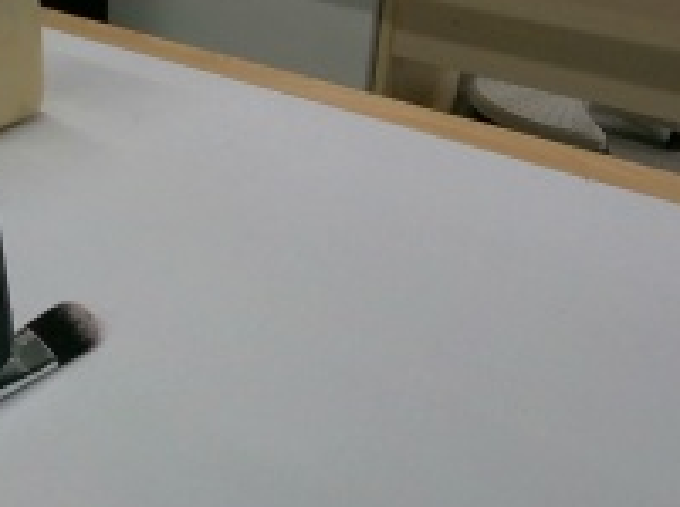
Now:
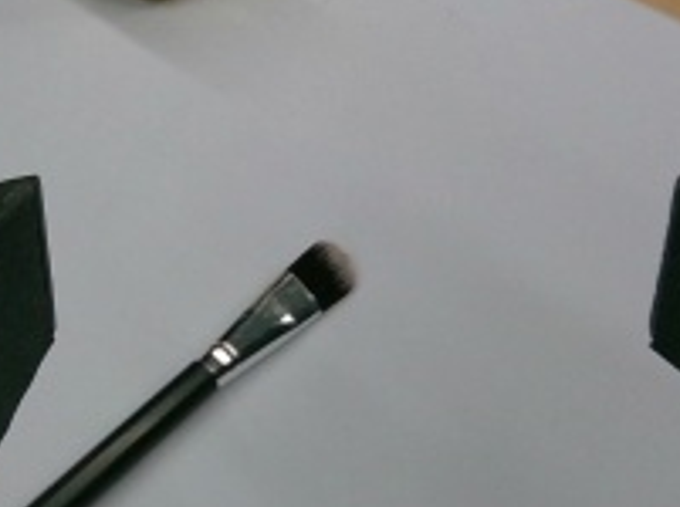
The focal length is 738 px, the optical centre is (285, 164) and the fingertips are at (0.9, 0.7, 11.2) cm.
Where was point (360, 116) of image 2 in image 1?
[129, 214]
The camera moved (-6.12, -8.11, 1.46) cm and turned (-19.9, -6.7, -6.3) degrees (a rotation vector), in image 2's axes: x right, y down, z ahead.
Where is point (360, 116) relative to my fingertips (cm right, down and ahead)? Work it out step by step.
Match in image 1: (129, 214)
Lens distortion: small
With the camera's turn undone = (129, 214) rotated by (19.9, 6.7, 6.3) degrees = (223, -60)
Disparity in y = -60 - 116 = -176 px
Pixels from centre = -60 - 164 = -224 px
Depth = (focal length · move down - pixels from centre · move ahead) / disparity = (738 · (-8.11) - (-224) · 1.46) / (-176) = (-5985.18 - (-327.04)) / (-176) = -5658.14 / (-176) = 32.1 cm
Right of the camera = (x - centre x) · depth / focal length = (360 - 285) · 32.1 / 738 = 3.3 cm
Down from the camera = (y - centre y) · depth / focal length = (116 - 164) · 32.1 / 738 = -2.1 cm
From the fingertips = (right, down, depth) - fingertips = (3.3, -2.1, 32.1) - (0.9, 0.7, 11.2) = (2.4, -2.8, 20.9) cm
Between the fingers? no
